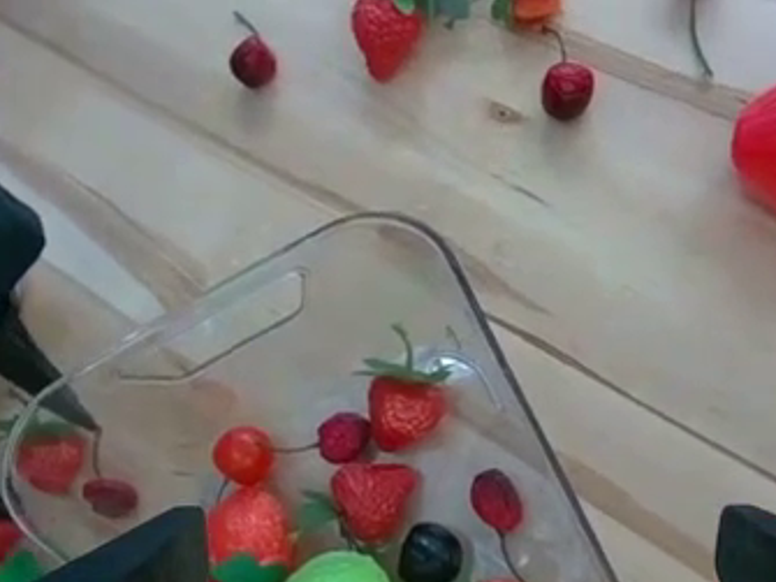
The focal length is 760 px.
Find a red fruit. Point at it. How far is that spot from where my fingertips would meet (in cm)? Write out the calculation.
Where the fingertips would meet: at (486, 534), depth: about 10.9 cm
Red fruit: at (388, 31), depth: about 33.7 cm
Ahead = object depth - fingertip depth = 33.7 - 10.9 = 22.8 cm
Right of the fingertips: about -2.2 cm
Down from the fingertips: about -18.6 cm
Total distance = sqrt(ahead^2 + right^2 + down^2) = sqrt(22.8^2 + (-2.2)^2 + (-18.6)^2) = 29.5 cm
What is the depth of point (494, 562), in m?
0.31
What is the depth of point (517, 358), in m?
0.32
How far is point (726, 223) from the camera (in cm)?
30.5
